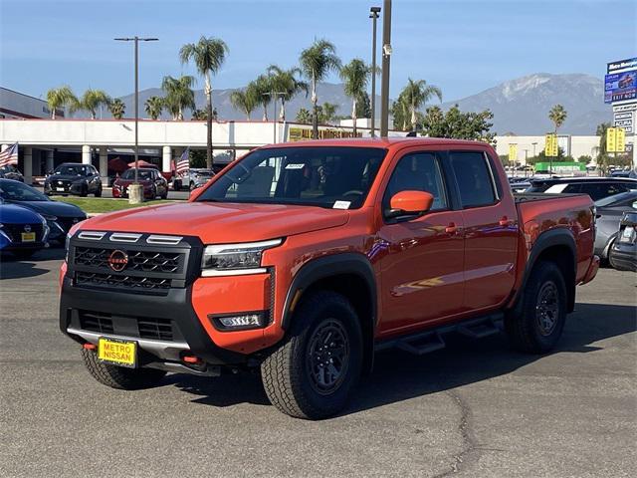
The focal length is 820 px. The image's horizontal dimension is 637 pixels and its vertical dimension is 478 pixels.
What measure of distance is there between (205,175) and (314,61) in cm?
1195

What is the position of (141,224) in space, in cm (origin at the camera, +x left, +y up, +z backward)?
(117, 10, -545)

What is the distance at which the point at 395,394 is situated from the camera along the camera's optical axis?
20.7ft

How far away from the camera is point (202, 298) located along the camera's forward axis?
5.07 m

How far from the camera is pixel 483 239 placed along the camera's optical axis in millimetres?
6953

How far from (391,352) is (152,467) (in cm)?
370

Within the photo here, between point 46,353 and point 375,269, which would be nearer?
point 375,269

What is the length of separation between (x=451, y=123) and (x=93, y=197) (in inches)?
974

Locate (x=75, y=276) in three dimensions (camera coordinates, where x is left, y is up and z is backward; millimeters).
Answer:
(1658, -254, -5586)

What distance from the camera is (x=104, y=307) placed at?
5.36 metres

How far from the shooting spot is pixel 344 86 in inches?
2333

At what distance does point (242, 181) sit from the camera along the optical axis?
22.0 feet

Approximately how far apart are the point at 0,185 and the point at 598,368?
520 inches

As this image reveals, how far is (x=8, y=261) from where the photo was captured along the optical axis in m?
14.8

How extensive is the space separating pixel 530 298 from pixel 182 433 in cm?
381

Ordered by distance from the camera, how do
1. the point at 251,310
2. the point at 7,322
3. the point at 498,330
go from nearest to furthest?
the point at 251,310 < the point at 498,330 < the point at 7,322

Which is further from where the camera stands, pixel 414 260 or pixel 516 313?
pixel 516 313

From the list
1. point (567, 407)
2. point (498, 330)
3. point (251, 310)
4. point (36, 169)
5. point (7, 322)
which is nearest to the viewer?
point (251, 310)

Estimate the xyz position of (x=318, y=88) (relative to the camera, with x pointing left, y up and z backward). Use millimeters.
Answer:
(37, 11125, -60500)

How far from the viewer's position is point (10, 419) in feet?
18.0

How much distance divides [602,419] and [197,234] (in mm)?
3116

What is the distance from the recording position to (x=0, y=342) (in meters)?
7.90

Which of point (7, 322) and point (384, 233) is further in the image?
point (7, 322)
